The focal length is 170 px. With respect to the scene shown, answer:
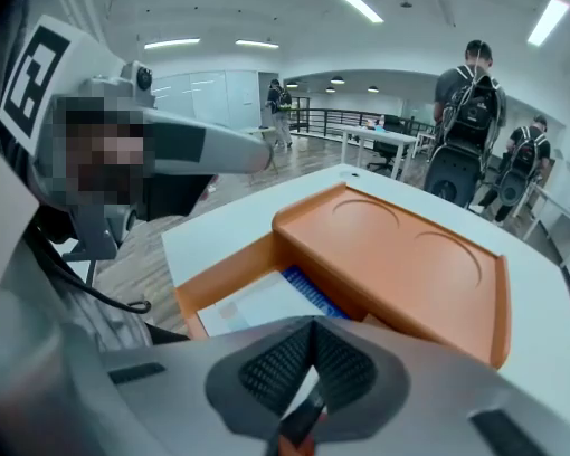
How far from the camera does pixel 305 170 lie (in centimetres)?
272.1

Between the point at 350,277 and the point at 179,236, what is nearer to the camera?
the point at 350,277

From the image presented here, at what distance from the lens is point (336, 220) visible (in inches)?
7.23

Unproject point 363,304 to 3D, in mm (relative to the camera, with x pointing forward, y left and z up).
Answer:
(121, -63, -64)

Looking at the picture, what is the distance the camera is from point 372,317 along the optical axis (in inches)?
4.60

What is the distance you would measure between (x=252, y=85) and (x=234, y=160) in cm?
611.6

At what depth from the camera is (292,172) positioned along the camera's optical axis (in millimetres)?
2674

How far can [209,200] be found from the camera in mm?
2122

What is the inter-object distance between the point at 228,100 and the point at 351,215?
5.749m

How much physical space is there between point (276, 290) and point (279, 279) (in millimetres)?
13

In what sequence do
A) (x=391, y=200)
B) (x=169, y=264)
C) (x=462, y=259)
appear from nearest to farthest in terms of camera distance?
(x=462, y=259) < (x=169, y=264) < (x=391, y=200)

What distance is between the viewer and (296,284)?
0.589 feet

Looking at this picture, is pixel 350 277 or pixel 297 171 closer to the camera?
pixel 350 277

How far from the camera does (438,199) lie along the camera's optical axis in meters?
0.342

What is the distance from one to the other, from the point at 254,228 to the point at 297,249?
0.151m

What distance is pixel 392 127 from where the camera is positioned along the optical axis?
227.5cm

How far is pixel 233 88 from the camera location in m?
4.152

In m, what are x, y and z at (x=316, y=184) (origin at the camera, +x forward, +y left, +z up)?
(0.433, -0.082, 0.114)

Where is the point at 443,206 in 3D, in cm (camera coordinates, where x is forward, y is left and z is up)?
(31.6, -39.9, 6.1)

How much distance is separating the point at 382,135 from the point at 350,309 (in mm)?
2074

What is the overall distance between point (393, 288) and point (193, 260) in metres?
0.263

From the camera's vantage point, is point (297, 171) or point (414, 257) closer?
point (414, 257)

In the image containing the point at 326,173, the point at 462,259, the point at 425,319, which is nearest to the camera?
the point at 425,319
